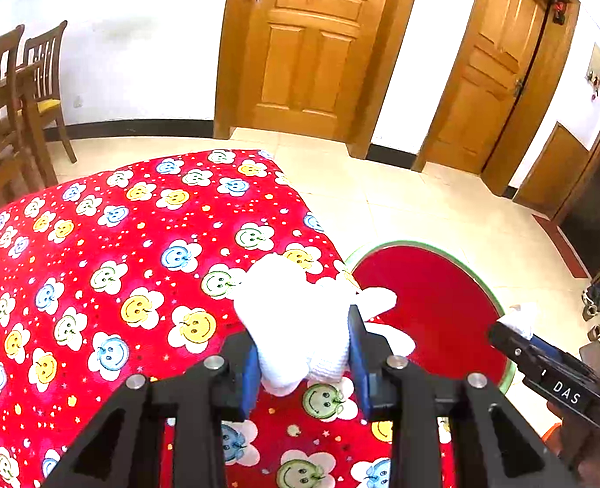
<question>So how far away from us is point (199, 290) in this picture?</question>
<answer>~20.5 cm</answer>
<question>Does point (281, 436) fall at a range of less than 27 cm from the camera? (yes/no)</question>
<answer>yes</answer>
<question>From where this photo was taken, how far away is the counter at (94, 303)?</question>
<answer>~17.2 cm</answer>
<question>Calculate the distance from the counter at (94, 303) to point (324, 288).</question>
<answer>~19.5 cm</answer>
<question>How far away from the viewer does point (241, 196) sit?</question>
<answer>~29.8 cm</answer>
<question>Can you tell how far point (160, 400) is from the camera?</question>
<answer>~6.3 cm</answer>
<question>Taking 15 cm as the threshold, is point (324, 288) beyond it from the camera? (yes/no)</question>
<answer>no</answer>
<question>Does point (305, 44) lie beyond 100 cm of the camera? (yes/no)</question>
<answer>yes</answer>
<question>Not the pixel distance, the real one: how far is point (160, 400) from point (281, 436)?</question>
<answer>~11.1 cm</answer>
